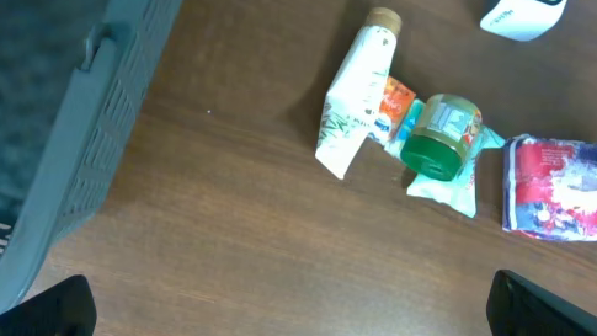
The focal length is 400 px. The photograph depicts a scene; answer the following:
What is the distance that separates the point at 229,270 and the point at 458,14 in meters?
0.463

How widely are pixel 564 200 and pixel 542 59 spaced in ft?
0.725

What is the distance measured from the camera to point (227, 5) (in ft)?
1.592

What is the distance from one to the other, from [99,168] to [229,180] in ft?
0.540

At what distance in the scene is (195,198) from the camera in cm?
45.6

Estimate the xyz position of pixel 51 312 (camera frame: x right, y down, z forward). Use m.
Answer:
(-0.050, 0.029, 0.080)

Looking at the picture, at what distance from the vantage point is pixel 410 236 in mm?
509

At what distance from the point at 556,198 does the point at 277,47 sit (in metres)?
0.391

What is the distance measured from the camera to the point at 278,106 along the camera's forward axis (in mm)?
487

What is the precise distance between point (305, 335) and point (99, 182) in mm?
284

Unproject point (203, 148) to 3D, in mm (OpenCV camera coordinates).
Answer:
(-110, -23, 463)

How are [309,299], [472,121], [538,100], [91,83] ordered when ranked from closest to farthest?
[91,83]
[472,121]
[309,299]
[538,100]

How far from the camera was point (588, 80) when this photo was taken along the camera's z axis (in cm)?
59.7

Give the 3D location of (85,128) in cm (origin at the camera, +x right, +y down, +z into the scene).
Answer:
(-10.2, -1.9, 18.8)

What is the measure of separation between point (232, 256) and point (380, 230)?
185 millimetres

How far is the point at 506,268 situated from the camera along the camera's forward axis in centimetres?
53.5

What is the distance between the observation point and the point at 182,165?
0.455 metres

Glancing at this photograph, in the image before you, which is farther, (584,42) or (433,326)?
(584,42)

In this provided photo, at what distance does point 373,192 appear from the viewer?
0.504 metres

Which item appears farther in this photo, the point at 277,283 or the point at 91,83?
the point at 277,283

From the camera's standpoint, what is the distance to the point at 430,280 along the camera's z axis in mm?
510

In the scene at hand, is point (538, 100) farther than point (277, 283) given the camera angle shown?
Yes

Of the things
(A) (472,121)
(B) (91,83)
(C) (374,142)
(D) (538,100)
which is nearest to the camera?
(B) (91,83)
